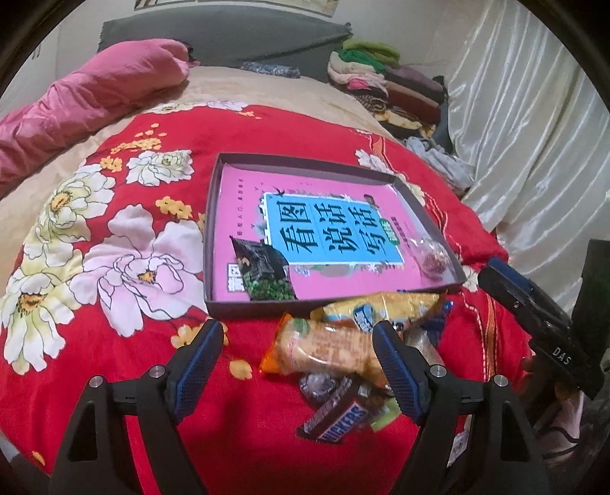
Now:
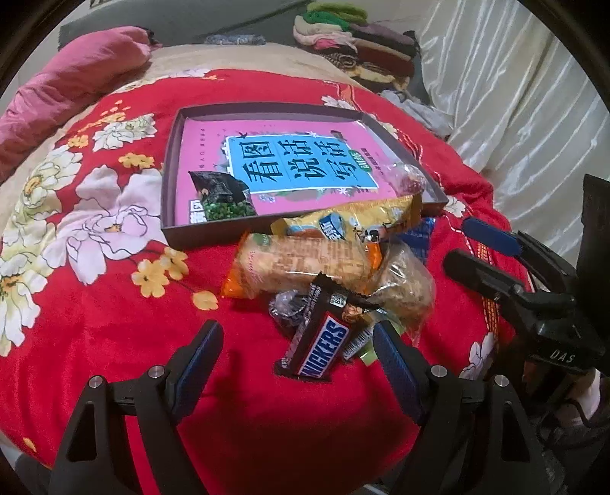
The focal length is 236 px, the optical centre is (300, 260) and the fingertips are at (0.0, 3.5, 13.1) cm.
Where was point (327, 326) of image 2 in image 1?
[351, 409]
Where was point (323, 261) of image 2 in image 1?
[355, 354]
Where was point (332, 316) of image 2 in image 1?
[357, 402]
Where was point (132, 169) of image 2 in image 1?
[169, 216]
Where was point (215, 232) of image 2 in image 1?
[257, 311]
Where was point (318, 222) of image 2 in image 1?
[352, 312]
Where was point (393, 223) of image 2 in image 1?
[418, 318]
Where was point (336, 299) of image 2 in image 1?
[362, 390]
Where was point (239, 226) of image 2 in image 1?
[280, 308]
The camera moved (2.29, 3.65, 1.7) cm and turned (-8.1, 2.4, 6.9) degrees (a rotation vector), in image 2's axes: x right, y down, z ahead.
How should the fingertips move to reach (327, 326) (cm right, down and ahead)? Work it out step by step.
In image 1: (351, 409)
Lens distortion: too large to triangulate
Depth ≈ 12.2 cm
Right of the camera = (x - centre x) × depth / focal length = (327 - 300) × 12.2 / 236 = 1.4 cm
Down from the camera = (y - centre y) × depth / focal length = (326 - 260) × 12.2 / 236 = 3.4 cm
From the fingertips = (right, down, depth) - fingertips = (1.4, 3.4, 12.2) - (0.0, 3.5, 13.1) = (1.4, -0.1, -0.9) cm
Is that point where the fingertips would close? yes
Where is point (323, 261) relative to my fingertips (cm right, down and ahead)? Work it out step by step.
In image 1: (355, 354)
Lens distortion: too large to triangulate
Depth ≈ 13.8 cm
Right of the camera = (x - centre x) × depth / focal length = (323 - 300) × 13.8 / 236 = 1.3 cm
Down from the camera = (y - centre y) × depth / focal length = (261 - 260) × 13.8 / 236 = 0.1 cm
From the fingertips = (right, down, depth) - fingertips = (1.3, 0.1, 13.8) - (0.0, 3.5, 13.1) = (1.3, -3.4, 0.7) cm
Is that point where the fingertips would close? no
